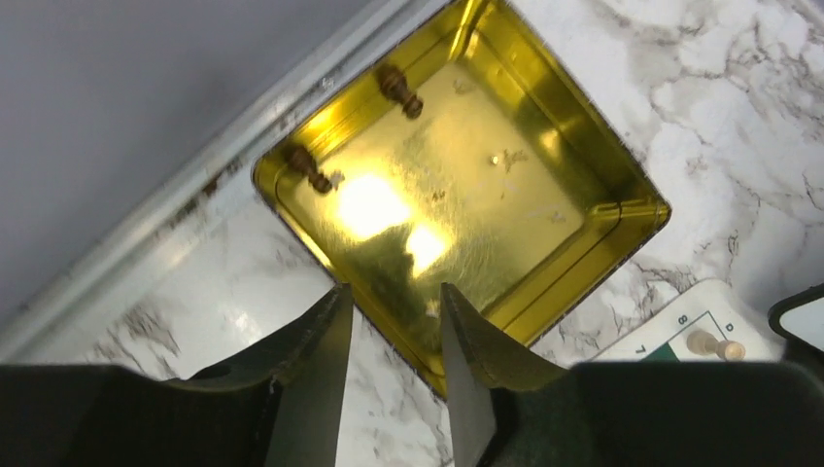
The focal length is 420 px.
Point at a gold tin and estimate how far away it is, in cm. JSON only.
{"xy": [493, 197], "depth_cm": 27.7}
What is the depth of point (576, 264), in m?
0.267
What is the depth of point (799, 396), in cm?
3.3
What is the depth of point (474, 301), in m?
0.275
